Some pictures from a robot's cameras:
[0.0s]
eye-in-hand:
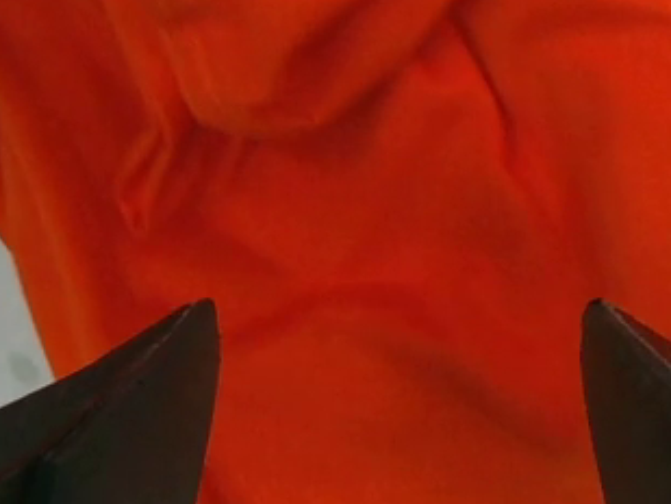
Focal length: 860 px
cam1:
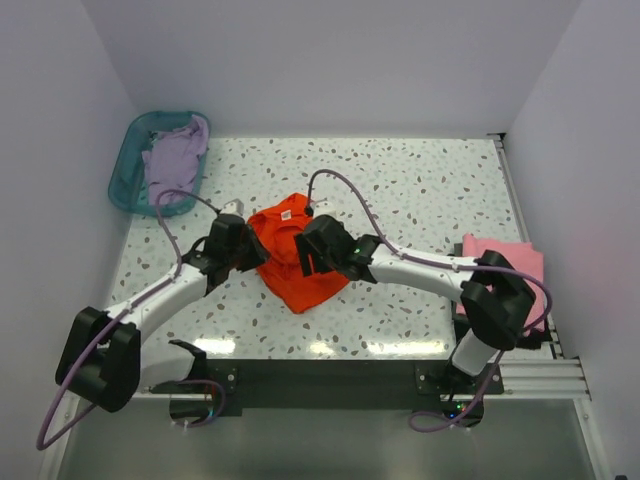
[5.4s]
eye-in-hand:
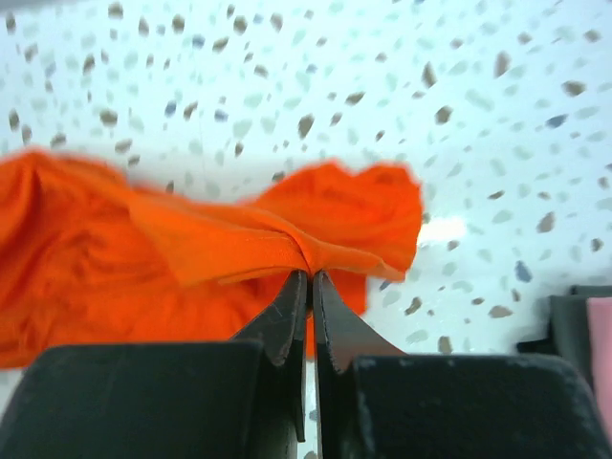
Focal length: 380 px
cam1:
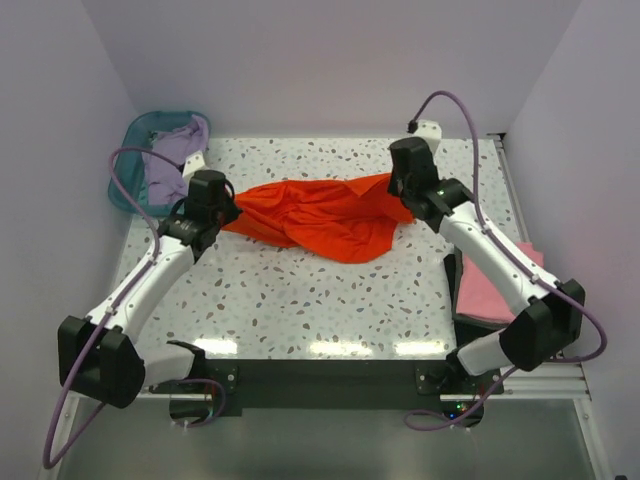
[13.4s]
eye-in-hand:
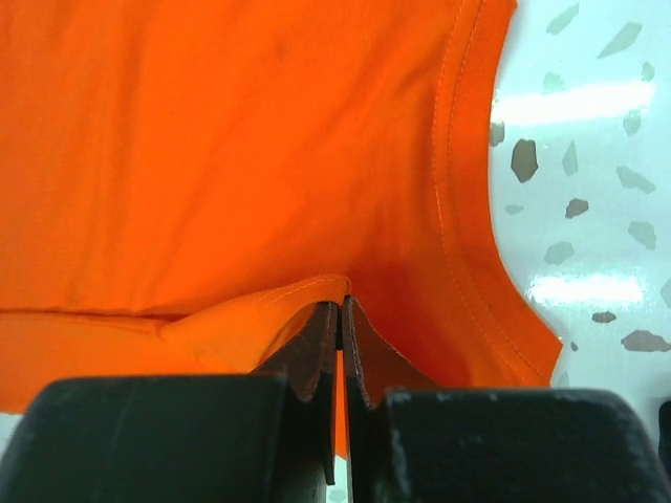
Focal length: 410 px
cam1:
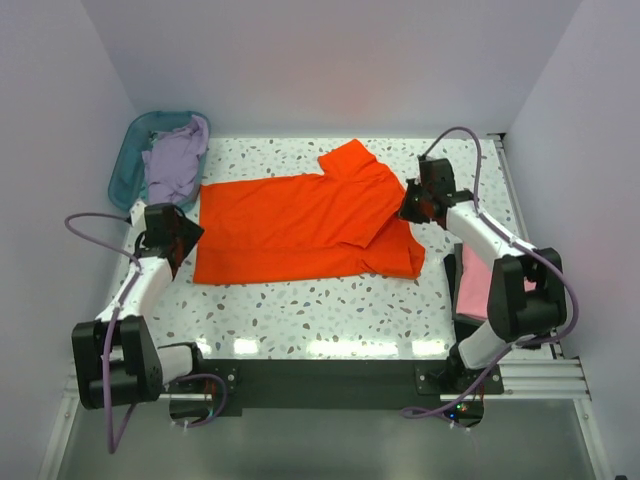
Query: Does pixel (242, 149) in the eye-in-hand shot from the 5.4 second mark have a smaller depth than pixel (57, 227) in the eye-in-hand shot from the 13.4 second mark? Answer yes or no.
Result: no
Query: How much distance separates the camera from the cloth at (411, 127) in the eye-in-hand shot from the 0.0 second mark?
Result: 212 millimeters
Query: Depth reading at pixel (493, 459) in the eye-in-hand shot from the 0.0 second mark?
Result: 219 millimeters
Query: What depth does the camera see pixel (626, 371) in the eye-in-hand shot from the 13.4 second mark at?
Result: 210 millimeters
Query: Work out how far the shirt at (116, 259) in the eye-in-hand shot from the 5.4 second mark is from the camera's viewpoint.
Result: 361 millimeters
